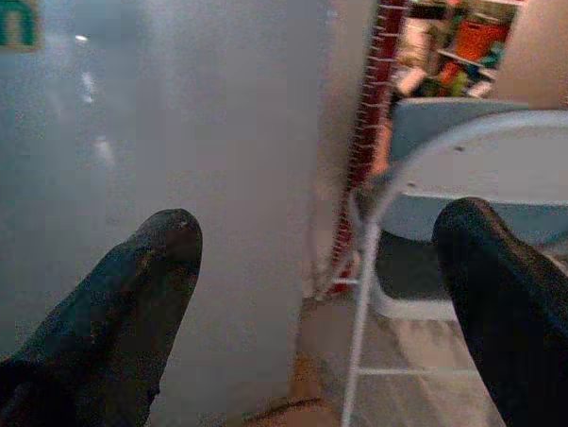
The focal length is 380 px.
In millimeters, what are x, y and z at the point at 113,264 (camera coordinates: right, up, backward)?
(-32, -10, -71)

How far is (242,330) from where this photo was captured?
1.640 ft

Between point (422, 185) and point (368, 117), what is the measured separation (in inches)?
15.12

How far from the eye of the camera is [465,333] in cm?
8.8

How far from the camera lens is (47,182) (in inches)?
11.49

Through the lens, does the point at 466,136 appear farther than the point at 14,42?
Yes

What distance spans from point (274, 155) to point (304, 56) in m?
0.095

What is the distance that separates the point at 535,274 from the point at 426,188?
50.7cm

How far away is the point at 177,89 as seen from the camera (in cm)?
29.8

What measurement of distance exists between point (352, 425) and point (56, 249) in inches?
30.29

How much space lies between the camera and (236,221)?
1.304ft

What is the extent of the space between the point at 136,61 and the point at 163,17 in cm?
3.7

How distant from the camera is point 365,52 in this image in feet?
2.651

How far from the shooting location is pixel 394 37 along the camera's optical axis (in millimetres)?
790

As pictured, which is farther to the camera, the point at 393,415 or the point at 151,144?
the point at 393,415

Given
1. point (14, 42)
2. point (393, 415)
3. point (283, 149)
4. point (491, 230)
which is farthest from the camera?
point (393, 415)

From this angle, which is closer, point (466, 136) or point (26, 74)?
point (26, 74)

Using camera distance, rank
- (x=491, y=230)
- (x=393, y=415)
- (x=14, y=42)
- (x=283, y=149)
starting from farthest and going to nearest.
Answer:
(x=393, y=415) > (x=283, y=149) > (x=14, y=42) > (x=491, y=230)

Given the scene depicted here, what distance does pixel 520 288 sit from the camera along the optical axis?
0.068 m

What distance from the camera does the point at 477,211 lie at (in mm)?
90

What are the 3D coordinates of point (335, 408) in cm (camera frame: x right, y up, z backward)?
(11.8, -44.7, -87.3)

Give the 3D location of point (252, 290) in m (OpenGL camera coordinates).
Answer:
(-0.038, -0.094, -0.467)

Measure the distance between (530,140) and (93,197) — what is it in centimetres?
48.0
